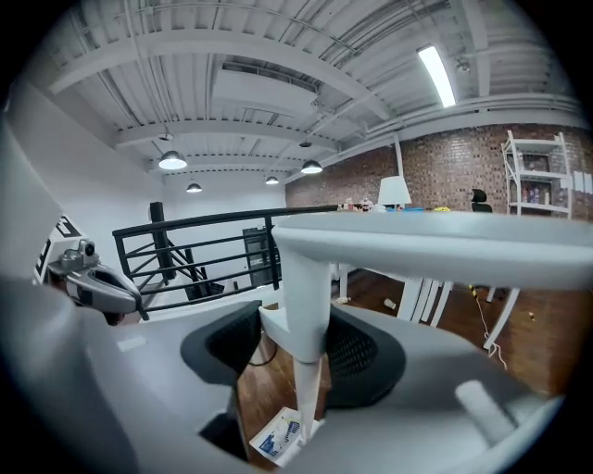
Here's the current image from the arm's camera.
**Which of the point at [339, 107] and the point at [270, 201] is at the front, depth-wise?**
point at [339, 107]

**How far from the camera would you say the point at [366, 129] is in feet? Digits only.**
8.2

**What is the Euclidean distance between the point at [366, 129] and the point at [252, 260] in feet? Digits only.**
22.9

